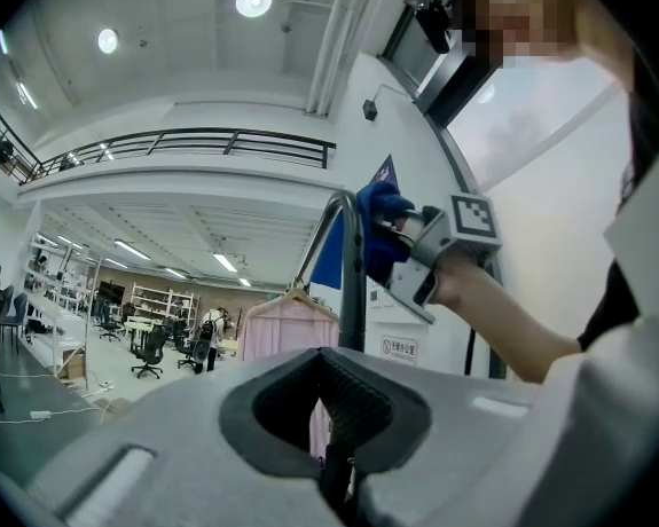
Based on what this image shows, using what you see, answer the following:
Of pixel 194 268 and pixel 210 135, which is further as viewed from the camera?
pixel 194 268

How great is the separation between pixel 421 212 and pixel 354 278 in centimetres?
11.7

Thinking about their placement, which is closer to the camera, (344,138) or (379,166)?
(379,166)

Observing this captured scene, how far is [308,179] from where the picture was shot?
5.299ft

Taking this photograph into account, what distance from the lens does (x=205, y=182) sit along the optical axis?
4.604ft

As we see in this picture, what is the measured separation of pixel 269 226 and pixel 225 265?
56.74 inches

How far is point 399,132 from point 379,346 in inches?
43.65

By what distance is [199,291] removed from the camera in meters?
4.705

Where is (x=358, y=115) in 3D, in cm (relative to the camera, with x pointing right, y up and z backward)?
(29.6, 144.4, -138.0)

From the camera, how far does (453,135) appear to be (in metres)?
0.802

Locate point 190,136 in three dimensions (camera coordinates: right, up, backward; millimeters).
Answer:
(-1922, 1812, -1686)

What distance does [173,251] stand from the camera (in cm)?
300.9

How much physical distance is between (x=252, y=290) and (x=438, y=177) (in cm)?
561.5

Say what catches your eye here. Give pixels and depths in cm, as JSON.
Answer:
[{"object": "pole", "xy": [350, 273], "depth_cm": 16.4}]

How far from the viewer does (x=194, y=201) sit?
1456mm

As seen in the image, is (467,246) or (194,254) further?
(194,254)

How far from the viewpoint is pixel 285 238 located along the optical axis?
283.5 cm

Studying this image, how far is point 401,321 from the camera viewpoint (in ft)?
2.086
